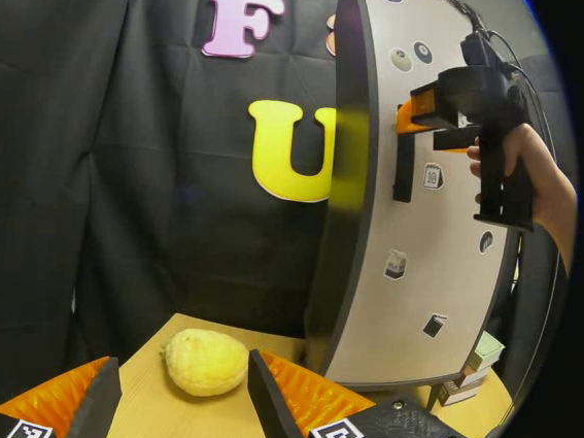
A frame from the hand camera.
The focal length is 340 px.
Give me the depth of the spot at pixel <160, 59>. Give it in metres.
0.932 metres
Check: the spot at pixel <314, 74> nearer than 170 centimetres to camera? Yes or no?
yes
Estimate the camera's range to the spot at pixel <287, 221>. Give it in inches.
37.3 inches
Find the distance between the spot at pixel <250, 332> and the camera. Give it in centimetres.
89.9 centimetres
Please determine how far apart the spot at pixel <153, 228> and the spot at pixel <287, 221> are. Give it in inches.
16.4 inches
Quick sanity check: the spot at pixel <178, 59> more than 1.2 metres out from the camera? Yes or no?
no
